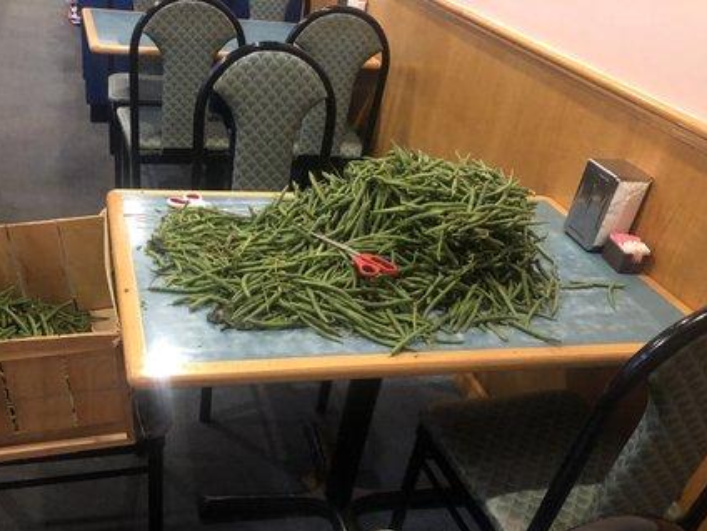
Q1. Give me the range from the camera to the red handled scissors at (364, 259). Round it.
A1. Approx. 6 feet

